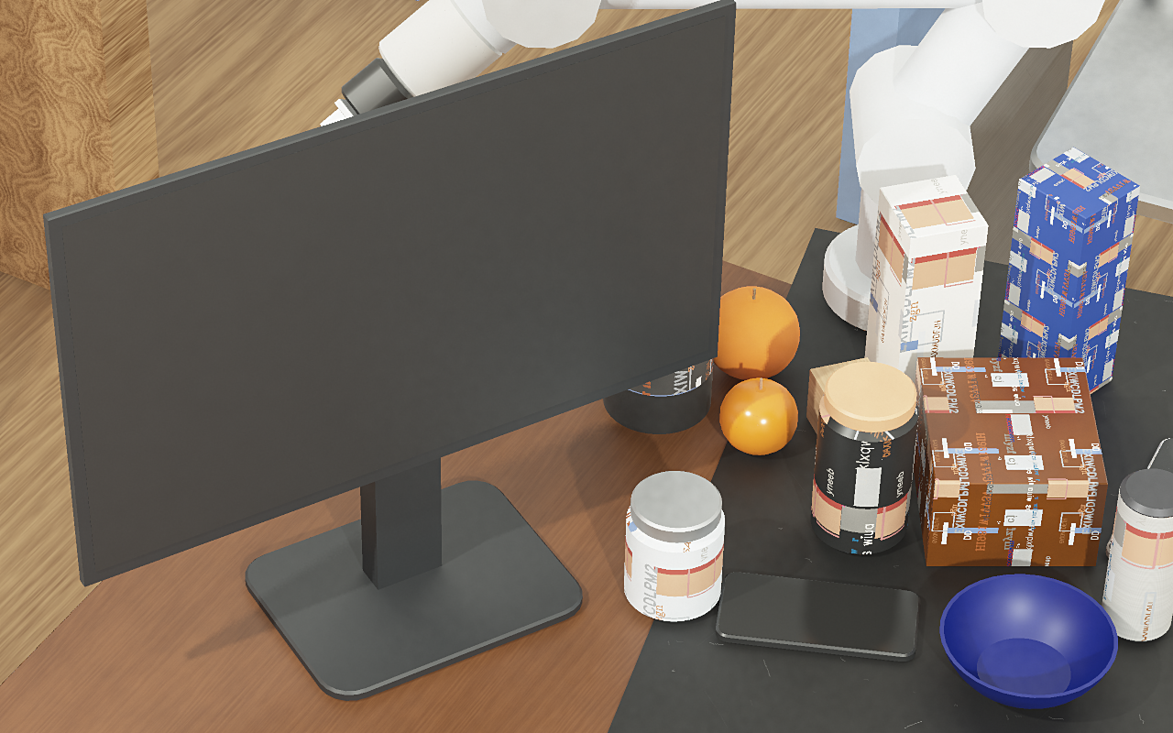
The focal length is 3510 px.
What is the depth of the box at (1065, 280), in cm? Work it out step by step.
Physical size ≈ 16.6 cm
Endpoints: (1054, 357), (1084, 153)
Size in pixels = √((1084 - 1054)² + (357 - 153)²) = 206 px
Depth = focal length × physical size / size in pixels = 3510 × 16.6 / 206 = 282.8 cm
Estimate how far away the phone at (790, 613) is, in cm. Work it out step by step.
Physical size ≈ 14.9 cm
Endpoints: (720, 606), (917, 627)
Size in pixels = √((917 - 720)² + (627 - 606)²) = 198 px
Depth = focal length × physical size / size in pixels = 3510 × 14.9 / 198 = 264.1 cm
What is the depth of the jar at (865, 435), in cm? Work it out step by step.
Physical size ≈ 15.1 cm
Endpoints: (854, 554), (873, 362)
Size in pixels = √((873 - 854)² + (554 - 362)²) = 193 px
Depth = focal length × physical size / size in pixels = 3510 × 15.1 / 193 = 274.6 cm
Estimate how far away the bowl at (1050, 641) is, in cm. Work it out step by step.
Physical size ≈ 12.9 cm
Endpoints: (941, 641), (1117, 641)
Size in pixels = 1117 - 941 = 176 px
Depth = focal length × physical size / size in pixels = 3510 × 12.9 / 176 = 257.3 cm
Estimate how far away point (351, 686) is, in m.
2.578
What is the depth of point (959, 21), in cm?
276.3
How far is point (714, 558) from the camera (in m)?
2.619
